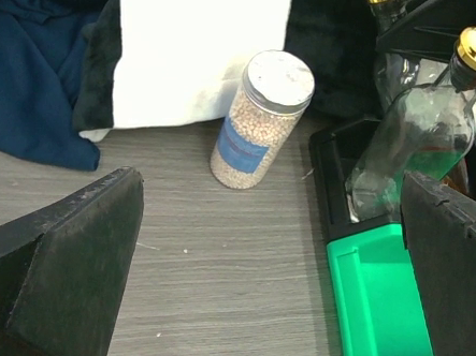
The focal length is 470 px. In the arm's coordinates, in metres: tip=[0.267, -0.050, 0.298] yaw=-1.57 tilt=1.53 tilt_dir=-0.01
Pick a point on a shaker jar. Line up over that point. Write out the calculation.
Shaker jar: at (273, 95)
Spot straight below the gripper: (160, 351)
Error right in the image ≈ 0.043 m
Error up in the image ≈ 0.155 m
Image right, in the arm's axes = (cos(yaw), sin(yaw)) = (cos(-1.57), sin(-1.57)) = (0.001, -1.000)
Image up, in the arm's axes = (-sin(yaw), cos(yaw)) = (1.000, 0.001)
Move = error right * image right + error up * image up = 0.043 * (0.001, -1.000) + 0.155 * (1.000, 0.001) = (0.155, -0.043) m
Target = tip + move = (0.267, -0.050) + (0.155, -0.043) = (0.422, -0.093) m
Distance to move = sqrt(0.155^2 + (-0.043)^2) = 0.161 m
Lined up already (within 0.02 m)? 0.161 >= 0.02, so no
